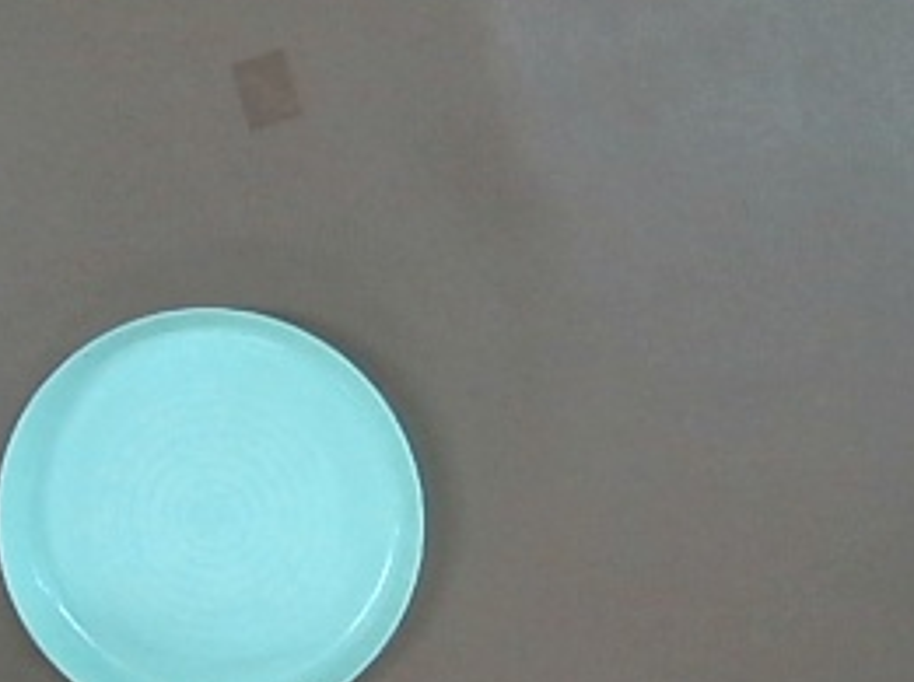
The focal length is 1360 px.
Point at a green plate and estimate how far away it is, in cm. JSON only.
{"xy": [208, 491], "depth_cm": 60.1}
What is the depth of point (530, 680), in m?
0.606
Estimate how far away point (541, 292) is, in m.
0.593
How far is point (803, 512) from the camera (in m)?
0.596
